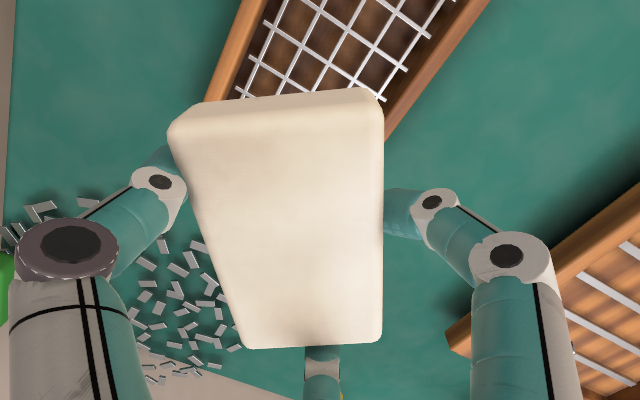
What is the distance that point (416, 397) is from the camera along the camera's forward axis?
0.59 m

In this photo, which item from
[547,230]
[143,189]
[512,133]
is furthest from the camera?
[547,230]

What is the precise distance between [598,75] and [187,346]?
25.31 inches

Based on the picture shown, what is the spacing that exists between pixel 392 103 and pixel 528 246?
23.9 cm

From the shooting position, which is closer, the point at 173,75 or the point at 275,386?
the point at 173,75

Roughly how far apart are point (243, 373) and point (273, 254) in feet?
1.84

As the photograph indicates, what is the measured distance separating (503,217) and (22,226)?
0.58 m

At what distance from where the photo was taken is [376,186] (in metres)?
0.09

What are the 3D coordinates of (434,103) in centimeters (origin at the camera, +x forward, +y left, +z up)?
(30.8, -11.1, 9.4)

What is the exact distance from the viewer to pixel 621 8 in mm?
263

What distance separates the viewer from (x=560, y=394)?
0.04 metres

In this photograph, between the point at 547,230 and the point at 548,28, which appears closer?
the point at 548,28

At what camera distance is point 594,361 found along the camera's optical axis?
0.45 m

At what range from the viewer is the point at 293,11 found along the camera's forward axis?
26.5 cm

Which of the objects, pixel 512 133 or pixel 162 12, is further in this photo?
pixel 512 133

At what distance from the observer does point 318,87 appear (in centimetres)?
29.6

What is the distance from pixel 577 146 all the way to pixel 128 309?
24.45 inches

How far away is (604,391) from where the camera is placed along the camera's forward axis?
50.0 centimetres

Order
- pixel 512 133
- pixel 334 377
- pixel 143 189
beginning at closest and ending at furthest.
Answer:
pixel 143 189
pixel 334 377
pixel 512 133

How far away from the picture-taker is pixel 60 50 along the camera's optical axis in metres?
0.29

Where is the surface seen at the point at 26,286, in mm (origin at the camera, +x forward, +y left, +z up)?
(52, 48, -14)

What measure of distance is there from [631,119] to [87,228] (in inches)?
17.25

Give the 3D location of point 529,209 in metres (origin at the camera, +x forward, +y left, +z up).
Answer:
(0.368, -0.243, -0.011)
